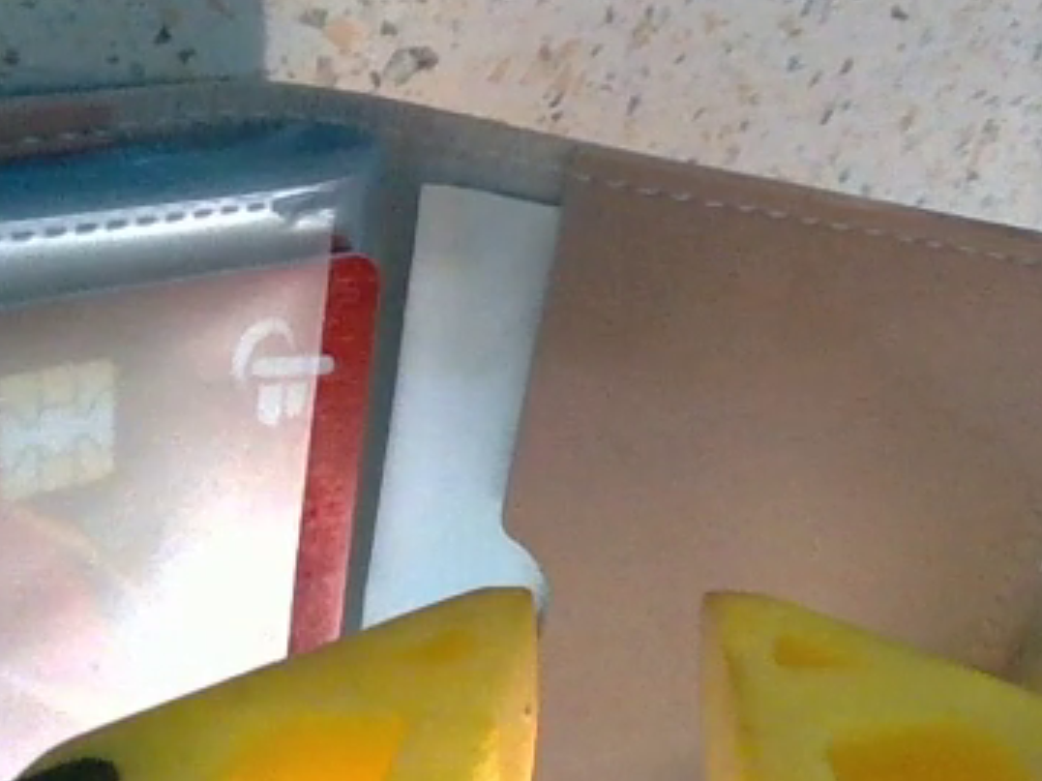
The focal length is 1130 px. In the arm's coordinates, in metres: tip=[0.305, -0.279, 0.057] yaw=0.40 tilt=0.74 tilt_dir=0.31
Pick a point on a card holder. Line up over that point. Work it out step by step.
Card holder: pixel (834, 410)
Where the gripper would land: (370, 424)
Offset right in the picture ≈ 0.031 m
Offset up in the picture ≈ 0.006 m
Picture right, in the arm's axes = (cos(yaw), sin(yaw)) = (cos(0.40), sin(0.40)) = (0.921, 0.389)
Picture up, in the arm's axes = (-sin(yaw), cos(yaw)) = (-0.389, 0.921)
Move = offset right × picture right + offset up × picture up = 0.031 × (0.921, 0.389) + 0.006 × (-0.389, 0.921) = (0.026, 0.018) m
Goal = tip + move = (0.305, -0.279) + (0.026, 0.018) = (0.331, -0.261) m
Distance to move = √(0.026² + 0.018²) = 0.032 m
Already lined up (within 0.02 m)? 0.032 ≥ 0.02, so no
